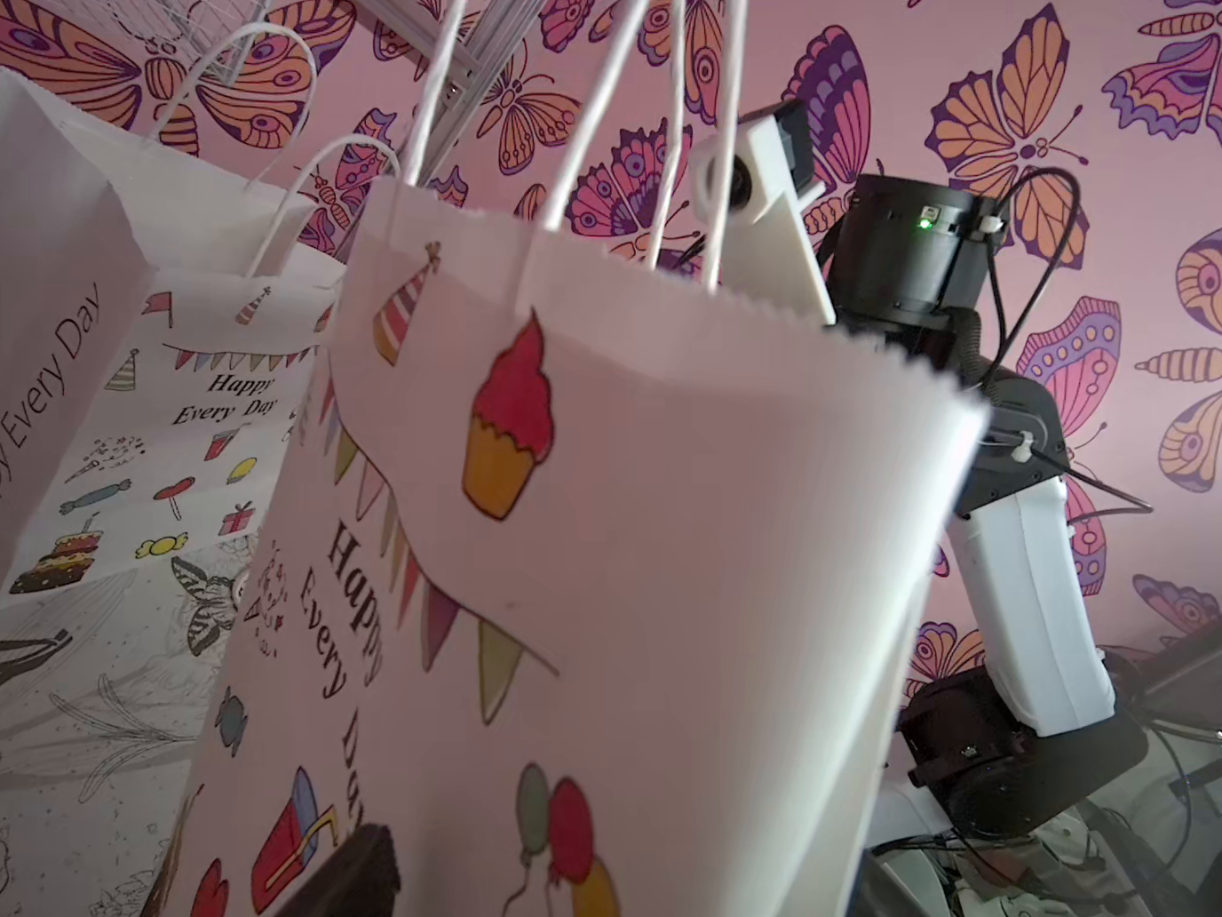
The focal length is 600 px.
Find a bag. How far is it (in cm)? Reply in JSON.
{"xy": [112, 327], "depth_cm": 31.3}
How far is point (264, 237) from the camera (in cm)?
45.1
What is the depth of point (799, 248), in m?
0.249
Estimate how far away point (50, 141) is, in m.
0.307
